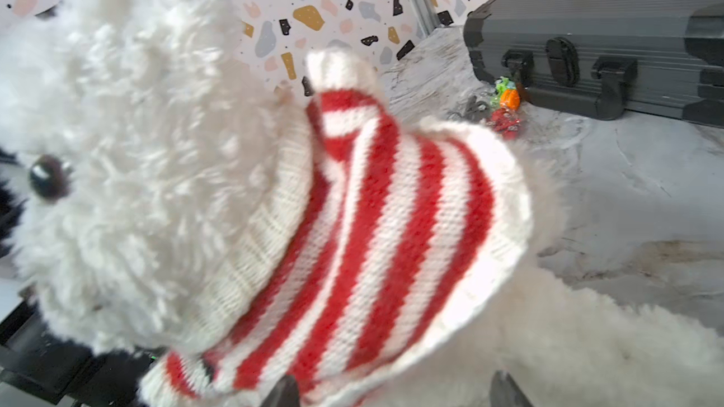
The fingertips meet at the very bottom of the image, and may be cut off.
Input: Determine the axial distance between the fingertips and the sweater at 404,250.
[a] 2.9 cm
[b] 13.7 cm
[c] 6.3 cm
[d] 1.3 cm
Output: [a]
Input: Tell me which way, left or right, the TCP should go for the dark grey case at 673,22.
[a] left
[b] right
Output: [b]
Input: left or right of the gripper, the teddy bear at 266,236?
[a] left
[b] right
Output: [a]
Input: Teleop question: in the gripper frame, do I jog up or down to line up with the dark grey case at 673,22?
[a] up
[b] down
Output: [a]
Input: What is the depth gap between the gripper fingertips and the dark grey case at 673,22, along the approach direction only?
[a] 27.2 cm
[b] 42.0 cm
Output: [a]
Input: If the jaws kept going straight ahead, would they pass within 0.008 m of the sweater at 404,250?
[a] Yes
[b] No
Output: [b]
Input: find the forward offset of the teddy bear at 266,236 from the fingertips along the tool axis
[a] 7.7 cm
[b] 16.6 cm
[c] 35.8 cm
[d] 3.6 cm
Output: [d]
